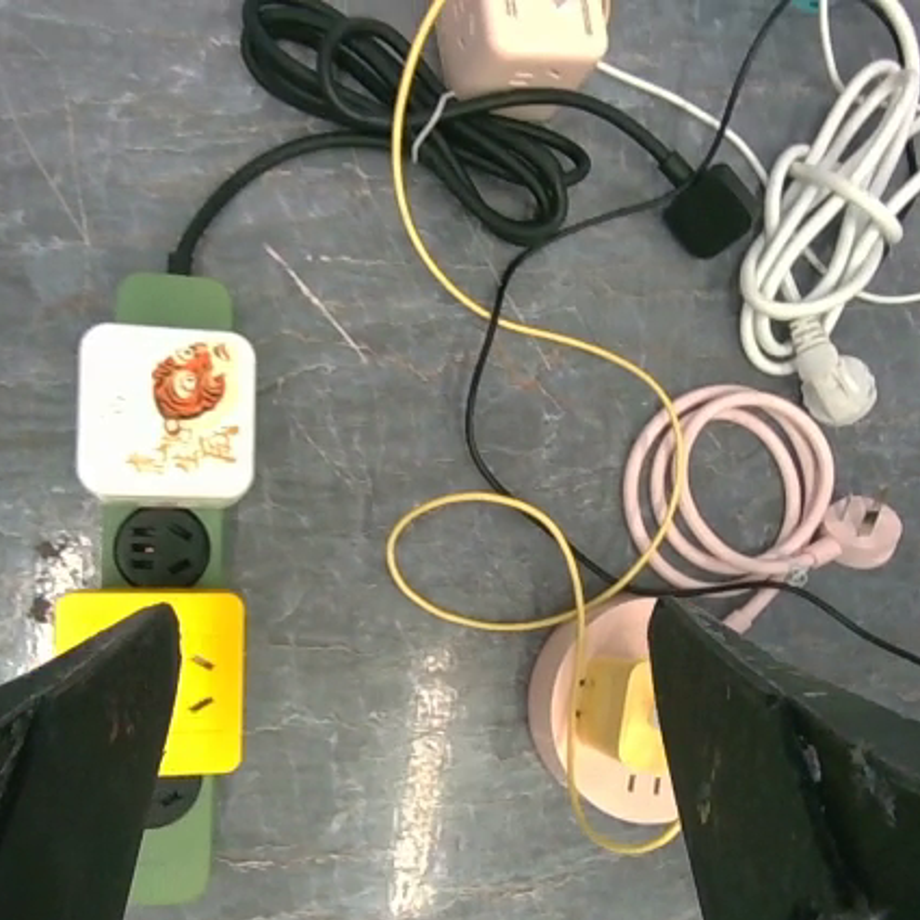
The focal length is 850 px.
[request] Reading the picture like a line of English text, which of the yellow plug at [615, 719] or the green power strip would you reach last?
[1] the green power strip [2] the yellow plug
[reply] 2
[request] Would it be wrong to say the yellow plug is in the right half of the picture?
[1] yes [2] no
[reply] 2
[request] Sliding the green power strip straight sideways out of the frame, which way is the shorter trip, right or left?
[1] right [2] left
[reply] 2
